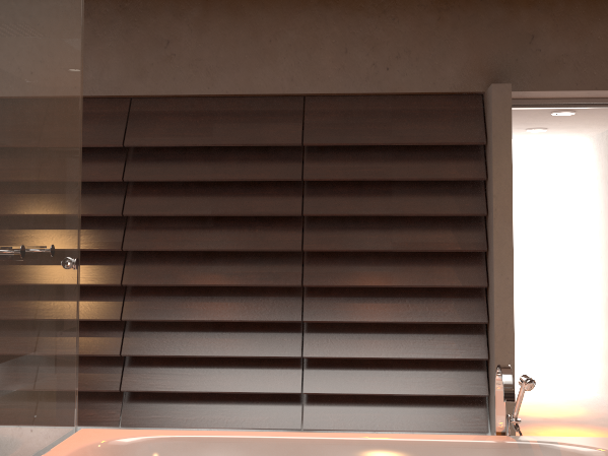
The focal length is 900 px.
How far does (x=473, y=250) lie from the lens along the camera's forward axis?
15.6 ft

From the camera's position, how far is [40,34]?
9.60 ft

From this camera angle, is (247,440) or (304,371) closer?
(247,440)

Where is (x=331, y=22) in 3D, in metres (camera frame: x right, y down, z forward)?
(0.15, -1.13, 4.91)

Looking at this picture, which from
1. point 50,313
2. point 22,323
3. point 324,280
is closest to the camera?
point 22,323

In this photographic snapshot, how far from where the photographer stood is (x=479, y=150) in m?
4.86

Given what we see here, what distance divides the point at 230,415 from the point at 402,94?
1979 millimetres

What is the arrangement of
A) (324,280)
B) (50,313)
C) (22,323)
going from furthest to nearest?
1. (324,280)
2. (50,313)
3. (22,323)

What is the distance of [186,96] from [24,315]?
2438 mm

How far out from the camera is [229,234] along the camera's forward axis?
16.1 feet

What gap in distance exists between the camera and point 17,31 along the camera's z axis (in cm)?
274

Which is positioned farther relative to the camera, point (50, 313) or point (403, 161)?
point (403, 161)

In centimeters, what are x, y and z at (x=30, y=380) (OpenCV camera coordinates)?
(-87, 48, 289)

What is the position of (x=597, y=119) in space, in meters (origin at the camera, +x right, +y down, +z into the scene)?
(1.66, -0.62, 5.09)

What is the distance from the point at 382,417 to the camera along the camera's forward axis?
482cm

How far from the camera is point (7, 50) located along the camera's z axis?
2.66m

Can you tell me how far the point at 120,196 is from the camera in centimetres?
495

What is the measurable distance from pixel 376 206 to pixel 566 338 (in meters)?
1.34

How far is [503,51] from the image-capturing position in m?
4.84

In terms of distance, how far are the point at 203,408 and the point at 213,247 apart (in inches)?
34.3

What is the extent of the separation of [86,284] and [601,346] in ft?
9.41

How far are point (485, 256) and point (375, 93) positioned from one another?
1.07 m

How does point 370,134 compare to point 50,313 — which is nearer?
point 50,313
